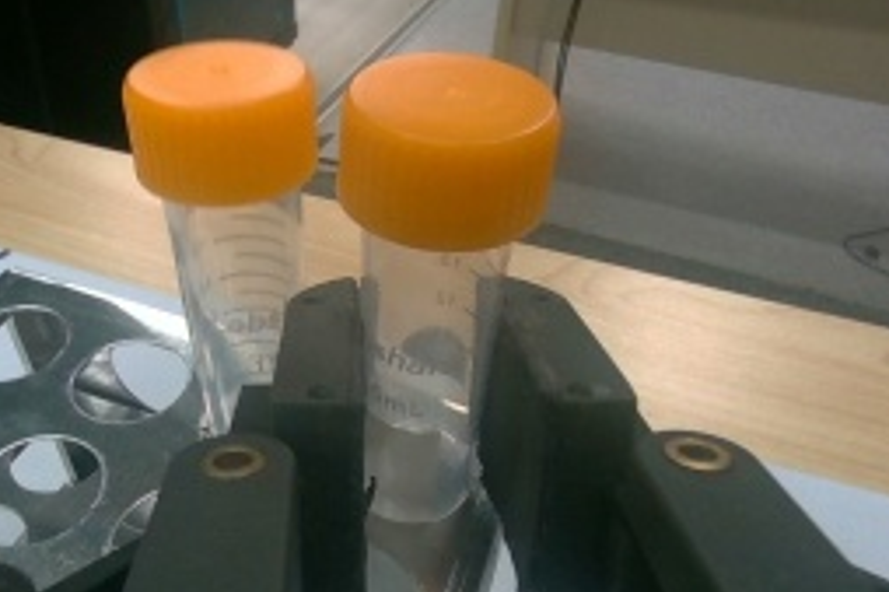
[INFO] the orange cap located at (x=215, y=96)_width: 2 centimetres
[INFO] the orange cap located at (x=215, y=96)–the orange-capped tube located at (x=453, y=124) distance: 3 centimetres
